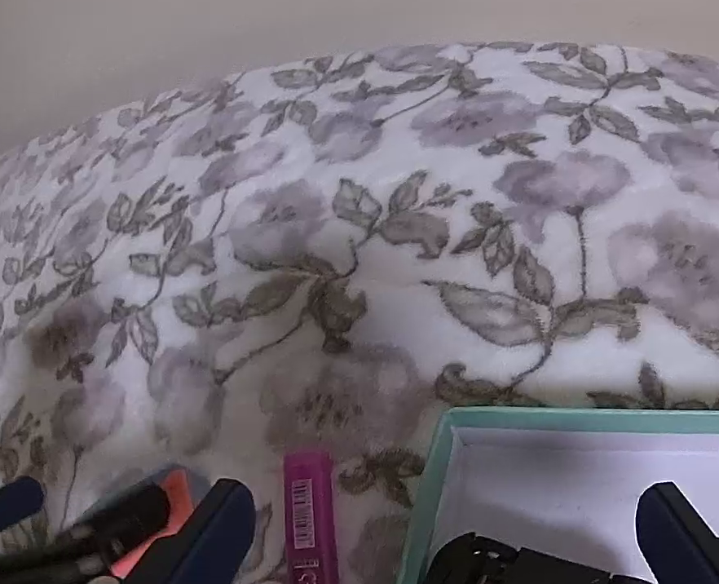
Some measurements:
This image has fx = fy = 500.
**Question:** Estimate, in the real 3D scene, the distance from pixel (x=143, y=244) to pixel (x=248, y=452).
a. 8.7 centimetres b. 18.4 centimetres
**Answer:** b

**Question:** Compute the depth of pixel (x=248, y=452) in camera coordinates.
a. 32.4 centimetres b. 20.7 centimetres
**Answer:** b

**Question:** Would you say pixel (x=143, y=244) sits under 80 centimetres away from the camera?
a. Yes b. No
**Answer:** a

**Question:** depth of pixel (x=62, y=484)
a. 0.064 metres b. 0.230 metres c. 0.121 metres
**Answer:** b

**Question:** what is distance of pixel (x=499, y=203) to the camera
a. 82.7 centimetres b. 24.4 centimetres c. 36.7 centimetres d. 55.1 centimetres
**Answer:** b

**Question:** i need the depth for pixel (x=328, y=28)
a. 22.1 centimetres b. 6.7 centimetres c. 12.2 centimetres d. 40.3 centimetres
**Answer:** d

